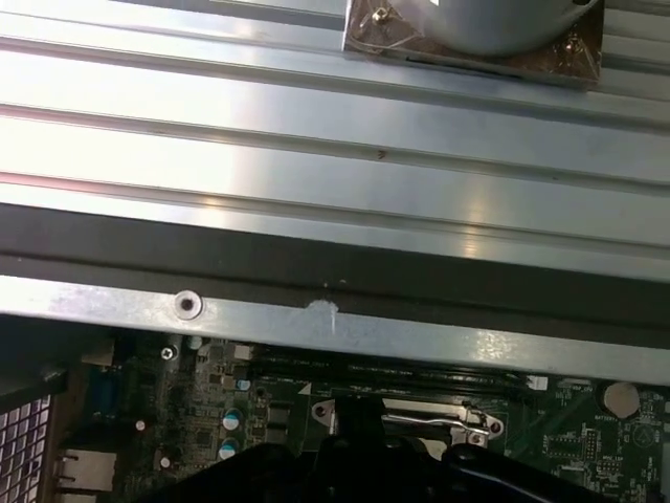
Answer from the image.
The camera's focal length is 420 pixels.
Query: closest to cam between the spot at 108,378 and the spot at 426,99?
Result: the spot at 108,378
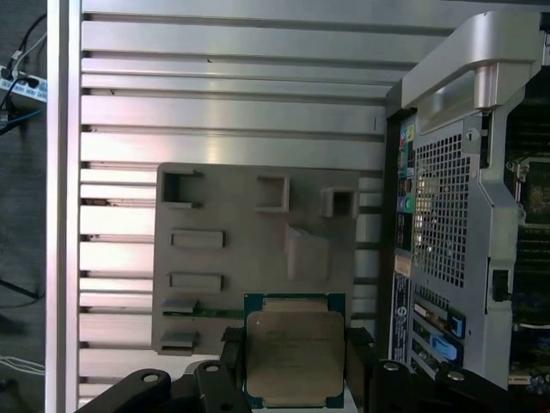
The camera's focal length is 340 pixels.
Query: closest to cam between the grey holder plate at 259,249 and the cpu at 294,356?
Result: the cpu
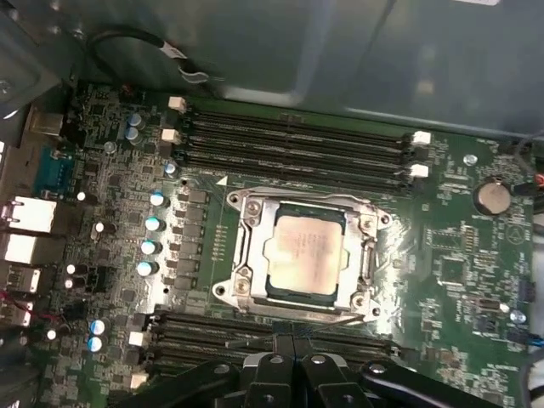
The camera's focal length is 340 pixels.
Query: closest to cam between the spot at 8,210 and the spot at 479,146?
Result: the spot at 8,210
